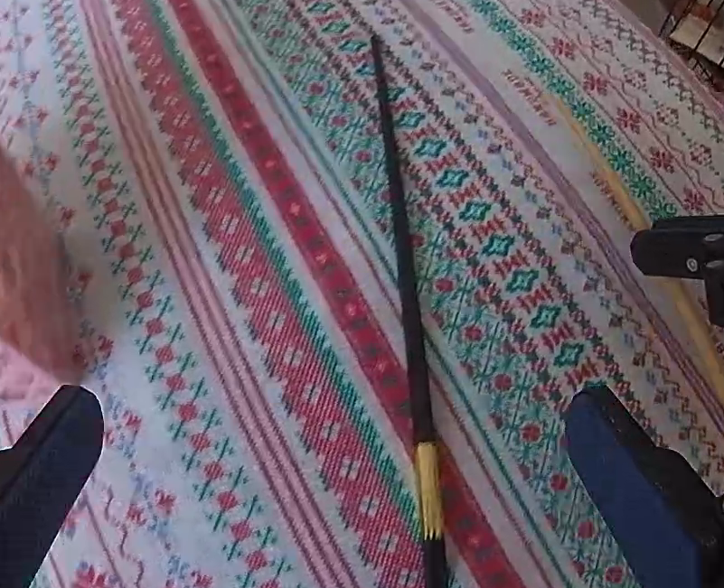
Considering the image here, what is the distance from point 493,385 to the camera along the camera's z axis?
202mm

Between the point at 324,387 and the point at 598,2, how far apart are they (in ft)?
1.012

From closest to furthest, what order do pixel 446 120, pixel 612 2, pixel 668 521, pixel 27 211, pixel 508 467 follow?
pixel 668 521 → pixel 27 211 → pixel 508 467 → pixel 446 120 → pixel 612 2

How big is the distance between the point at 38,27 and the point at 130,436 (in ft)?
0.743

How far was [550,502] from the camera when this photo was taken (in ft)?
0.607

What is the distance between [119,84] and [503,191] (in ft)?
0.615

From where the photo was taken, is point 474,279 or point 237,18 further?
point 237,18

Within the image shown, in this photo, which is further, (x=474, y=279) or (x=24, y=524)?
(x=474, y=279)

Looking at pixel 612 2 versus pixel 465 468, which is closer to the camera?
pixel 465 468

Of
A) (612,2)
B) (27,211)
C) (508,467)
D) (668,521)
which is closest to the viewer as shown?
(668,521)

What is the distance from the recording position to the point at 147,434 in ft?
0.584

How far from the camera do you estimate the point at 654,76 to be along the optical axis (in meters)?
0.283

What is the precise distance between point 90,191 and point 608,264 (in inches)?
8.90

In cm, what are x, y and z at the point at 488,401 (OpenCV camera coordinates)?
(4.6, 4.0, 19.9)

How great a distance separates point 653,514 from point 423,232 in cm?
16.2

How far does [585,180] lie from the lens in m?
0.246

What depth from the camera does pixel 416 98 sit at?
25.3cm

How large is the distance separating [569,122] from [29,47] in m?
0.289

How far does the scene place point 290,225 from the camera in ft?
0.712

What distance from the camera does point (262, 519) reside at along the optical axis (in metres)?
0.173

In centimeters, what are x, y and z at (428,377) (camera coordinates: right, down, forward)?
(2.4, 3.0, 19.7)

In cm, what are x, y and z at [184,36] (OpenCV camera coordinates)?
(-9.1, -13.0, 25.1)

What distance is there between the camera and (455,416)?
19.5 centimetres
